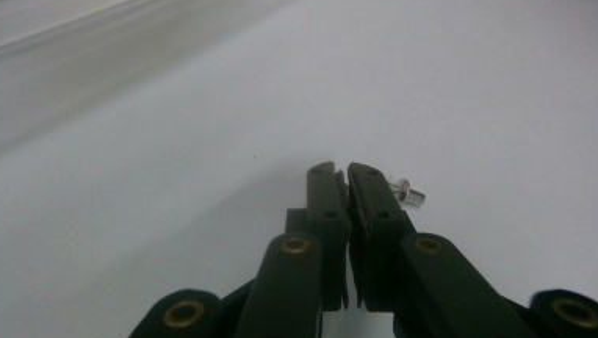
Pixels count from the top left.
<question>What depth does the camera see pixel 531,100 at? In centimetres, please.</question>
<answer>Maybe 16.1 centimetres.</answer>
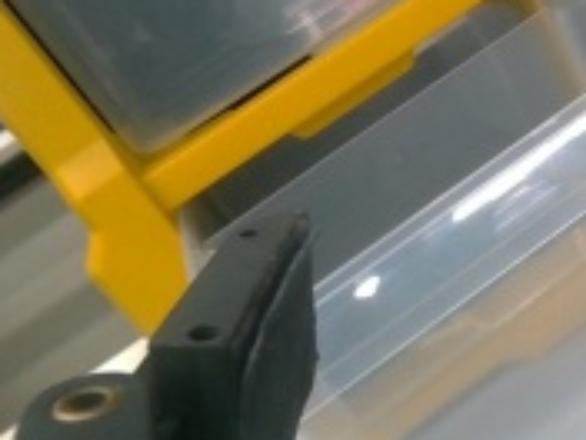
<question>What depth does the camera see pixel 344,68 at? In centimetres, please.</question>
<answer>Maybe 19.3 centimetres.</answer>
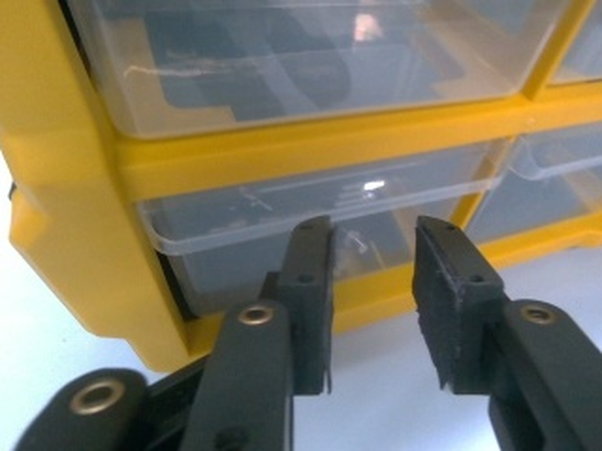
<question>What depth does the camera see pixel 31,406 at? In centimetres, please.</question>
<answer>Maybe 17.1 centimetres.</answer>
